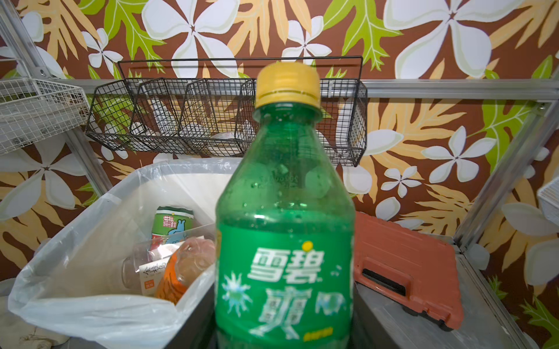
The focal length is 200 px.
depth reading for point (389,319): 406 millimeters.
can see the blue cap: False.
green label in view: True.
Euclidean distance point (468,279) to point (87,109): 1056 millimeters.
